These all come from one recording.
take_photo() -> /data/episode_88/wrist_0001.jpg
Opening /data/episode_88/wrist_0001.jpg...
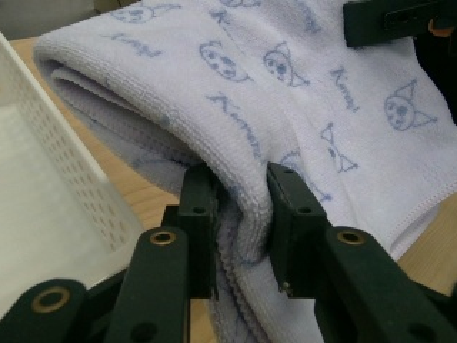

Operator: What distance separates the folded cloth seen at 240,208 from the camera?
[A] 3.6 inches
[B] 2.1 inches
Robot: [A]
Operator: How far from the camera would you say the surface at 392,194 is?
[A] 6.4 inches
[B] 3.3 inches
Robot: [A]
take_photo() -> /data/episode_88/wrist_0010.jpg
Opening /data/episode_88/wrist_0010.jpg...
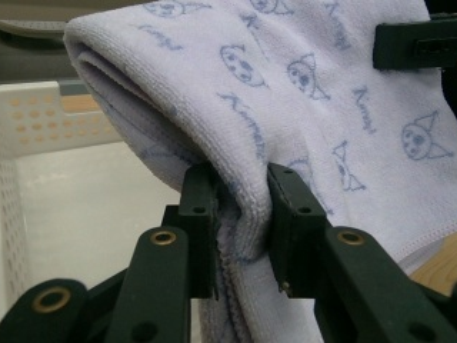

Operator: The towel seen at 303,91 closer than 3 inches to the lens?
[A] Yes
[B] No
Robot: [B]
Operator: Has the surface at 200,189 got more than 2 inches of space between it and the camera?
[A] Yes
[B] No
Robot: [A]
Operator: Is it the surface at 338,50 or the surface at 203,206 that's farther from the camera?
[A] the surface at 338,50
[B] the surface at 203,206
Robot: [A]
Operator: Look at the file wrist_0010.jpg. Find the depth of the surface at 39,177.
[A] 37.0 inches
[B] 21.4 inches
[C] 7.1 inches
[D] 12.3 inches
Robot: [D]
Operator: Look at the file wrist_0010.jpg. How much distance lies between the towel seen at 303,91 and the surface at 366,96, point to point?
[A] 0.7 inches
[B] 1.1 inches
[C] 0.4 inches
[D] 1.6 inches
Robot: [D]
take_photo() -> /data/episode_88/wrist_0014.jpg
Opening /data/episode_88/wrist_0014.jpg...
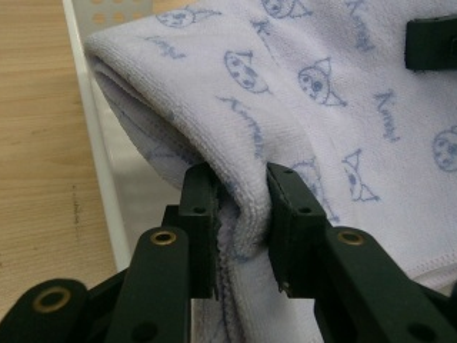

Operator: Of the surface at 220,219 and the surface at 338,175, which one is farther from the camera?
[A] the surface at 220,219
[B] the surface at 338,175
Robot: [B]
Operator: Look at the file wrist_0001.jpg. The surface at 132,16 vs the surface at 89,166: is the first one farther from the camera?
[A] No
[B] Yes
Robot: [A]
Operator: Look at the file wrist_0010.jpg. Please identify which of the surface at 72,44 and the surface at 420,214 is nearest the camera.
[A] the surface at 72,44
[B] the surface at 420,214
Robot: [A]
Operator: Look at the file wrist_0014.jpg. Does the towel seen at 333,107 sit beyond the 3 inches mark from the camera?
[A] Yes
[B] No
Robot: [A]
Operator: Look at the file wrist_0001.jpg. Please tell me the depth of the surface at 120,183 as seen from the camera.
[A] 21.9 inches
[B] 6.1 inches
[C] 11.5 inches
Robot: [C]
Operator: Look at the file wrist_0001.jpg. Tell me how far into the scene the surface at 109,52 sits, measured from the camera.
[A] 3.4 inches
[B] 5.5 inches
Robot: [A]
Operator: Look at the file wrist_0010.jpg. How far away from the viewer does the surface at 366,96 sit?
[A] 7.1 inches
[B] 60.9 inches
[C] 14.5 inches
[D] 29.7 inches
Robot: [A]
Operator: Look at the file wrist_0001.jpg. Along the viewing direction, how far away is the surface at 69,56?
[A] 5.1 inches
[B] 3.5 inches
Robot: [B]
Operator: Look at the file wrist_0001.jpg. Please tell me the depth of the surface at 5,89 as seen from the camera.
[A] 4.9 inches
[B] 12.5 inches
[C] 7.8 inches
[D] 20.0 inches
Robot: [B]
